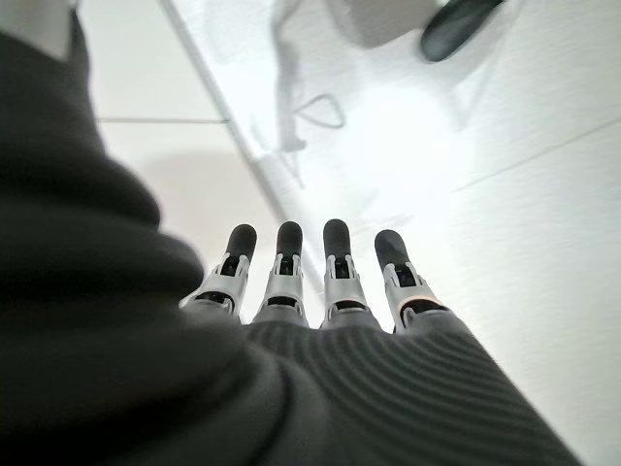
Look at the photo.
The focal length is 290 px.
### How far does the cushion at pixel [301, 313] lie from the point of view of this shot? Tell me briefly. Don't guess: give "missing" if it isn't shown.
missing

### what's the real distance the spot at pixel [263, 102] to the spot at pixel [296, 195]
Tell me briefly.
Approximately 16.9cm.

